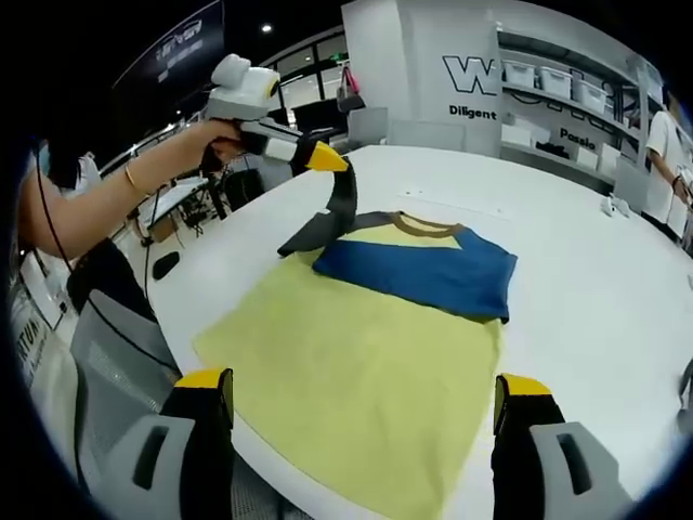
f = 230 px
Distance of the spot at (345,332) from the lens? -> 10.4 inches.
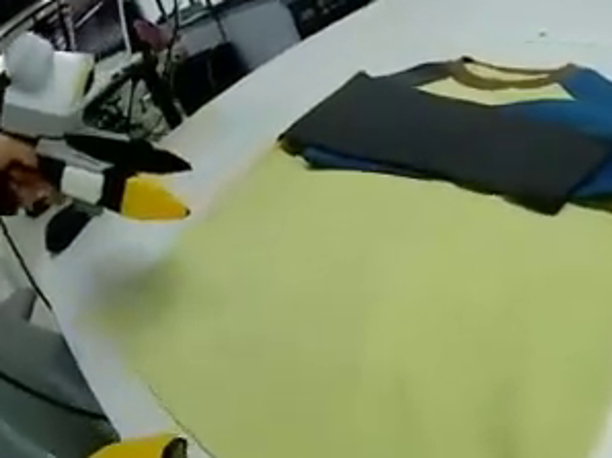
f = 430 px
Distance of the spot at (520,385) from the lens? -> 6.6 inches.
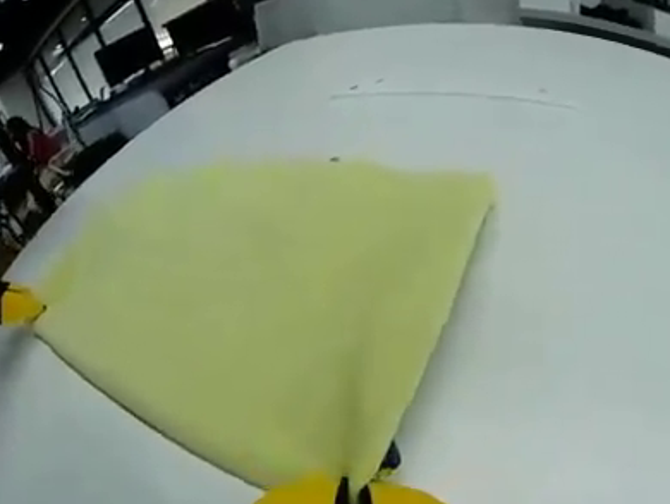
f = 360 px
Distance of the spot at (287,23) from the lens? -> 78.5 inches.
